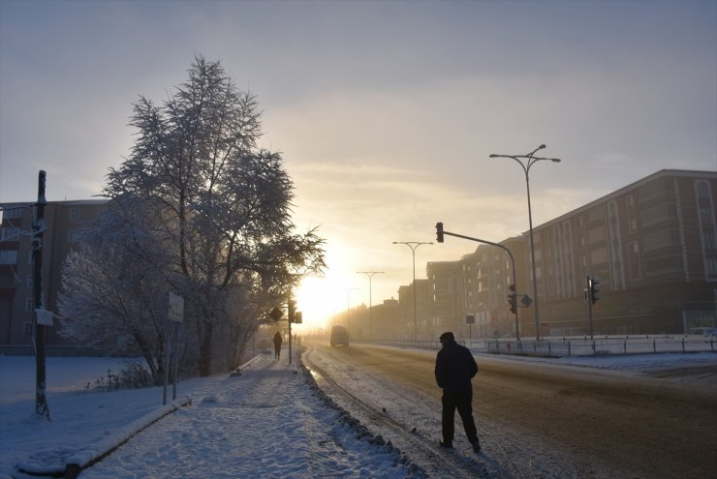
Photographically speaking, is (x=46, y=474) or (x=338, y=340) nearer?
(x=46, y=474)

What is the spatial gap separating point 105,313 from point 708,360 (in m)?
25.2

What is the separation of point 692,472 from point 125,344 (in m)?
22.4

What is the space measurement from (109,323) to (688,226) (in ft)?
223

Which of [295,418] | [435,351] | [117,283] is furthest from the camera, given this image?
[435,351]

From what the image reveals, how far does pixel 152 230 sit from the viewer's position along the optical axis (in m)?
21.7

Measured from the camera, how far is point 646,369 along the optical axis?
71.0 ft

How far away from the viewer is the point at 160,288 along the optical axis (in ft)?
70.5

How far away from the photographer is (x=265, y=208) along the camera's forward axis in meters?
22.9

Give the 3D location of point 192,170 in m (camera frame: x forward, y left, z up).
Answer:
(23.05, 6.78, 2.81)

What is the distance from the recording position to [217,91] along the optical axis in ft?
78.2

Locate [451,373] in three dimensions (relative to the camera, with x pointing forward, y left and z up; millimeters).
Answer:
(8398, -1375, -1987)

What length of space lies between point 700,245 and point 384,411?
69.9 m

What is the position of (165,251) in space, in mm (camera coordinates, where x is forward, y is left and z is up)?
(21422, 7327, -441)

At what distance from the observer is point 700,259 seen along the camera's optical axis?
6850 centimetres

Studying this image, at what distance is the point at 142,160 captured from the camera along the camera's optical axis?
22297mm

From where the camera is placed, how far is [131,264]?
822 inches

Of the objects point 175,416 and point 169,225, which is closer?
point 175,416

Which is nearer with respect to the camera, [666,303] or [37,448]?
[37,448]

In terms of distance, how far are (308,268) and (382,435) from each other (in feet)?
49.5

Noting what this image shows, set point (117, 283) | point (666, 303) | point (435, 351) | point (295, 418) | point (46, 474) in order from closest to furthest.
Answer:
point (46, 474)
point (295, 418)
point (117, 283)
point (435, 351)
point (666, 303)

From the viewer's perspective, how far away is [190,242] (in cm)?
2197

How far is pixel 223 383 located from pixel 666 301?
64822mm
